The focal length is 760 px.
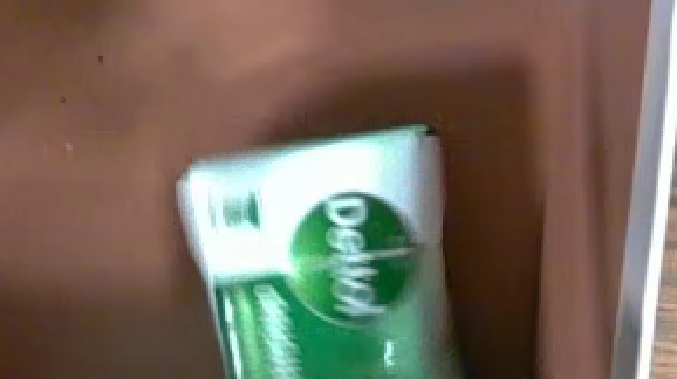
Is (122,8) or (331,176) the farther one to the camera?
(122,8)

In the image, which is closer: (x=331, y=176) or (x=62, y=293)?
(x=331, y=176)

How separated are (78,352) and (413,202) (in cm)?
10.4

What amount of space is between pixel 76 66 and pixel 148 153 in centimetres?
3.2

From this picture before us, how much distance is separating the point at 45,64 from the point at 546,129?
0.13m

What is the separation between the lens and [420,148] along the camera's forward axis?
0.18 meters

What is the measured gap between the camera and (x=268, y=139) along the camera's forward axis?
0.647 ft

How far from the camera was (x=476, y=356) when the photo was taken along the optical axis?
7.60 inches

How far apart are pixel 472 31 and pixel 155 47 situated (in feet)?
0.27

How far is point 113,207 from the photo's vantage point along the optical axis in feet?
0.67

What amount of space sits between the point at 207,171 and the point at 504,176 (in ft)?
0.24

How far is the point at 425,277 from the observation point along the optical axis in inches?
7.08

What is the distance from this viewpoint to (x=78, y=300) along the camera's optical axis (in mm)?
208

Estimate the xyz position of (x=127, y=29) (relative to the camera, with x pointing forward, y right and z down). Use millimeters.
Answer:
(200, -57, -43)

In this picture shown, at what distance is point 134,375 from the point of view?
207 millimetres

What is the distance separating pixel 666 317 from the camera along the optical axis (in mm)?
187

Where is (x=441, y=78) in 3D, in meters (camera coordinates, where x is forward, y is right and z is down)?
(0.189, 0.025, -0.028)

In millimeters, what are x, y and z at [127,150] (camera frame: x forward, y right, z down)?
(203, -57, -11)

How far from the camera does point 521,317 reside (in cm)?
19.0

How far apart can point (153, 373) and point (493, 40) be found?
4.92 inches

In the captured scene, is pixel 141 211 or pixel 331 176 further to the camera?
pixel 141 211
